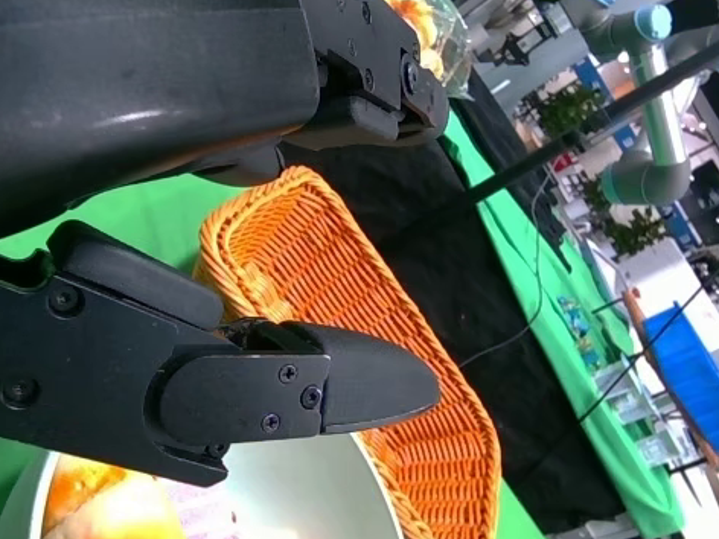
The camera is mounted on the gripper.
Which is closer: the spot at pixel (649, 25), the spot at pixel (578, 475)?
the spot at pixel (578, 475)

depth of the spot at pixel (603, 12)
roughly 138.9 centimeters

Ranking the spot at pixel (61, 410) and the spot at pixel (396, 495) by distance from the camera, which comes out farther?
the spot at pixel (396, 495)

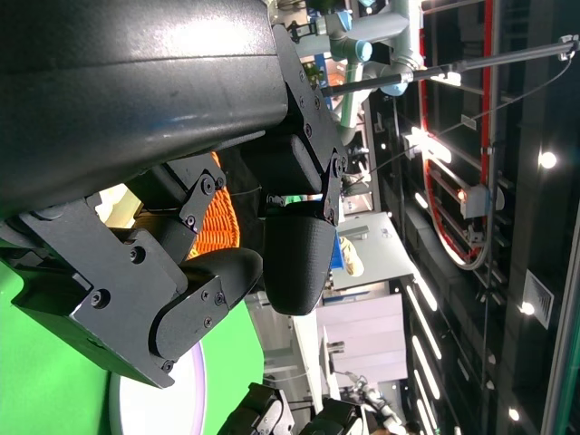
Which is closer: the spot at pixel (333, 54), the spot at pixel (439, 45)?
the spot at pixel (333, 54)

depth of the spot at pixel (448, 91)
roughly 445.5 centimeters

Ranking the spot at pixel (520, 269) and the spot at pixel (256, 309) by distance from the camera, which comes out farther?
the spot at pixel (520, 269)

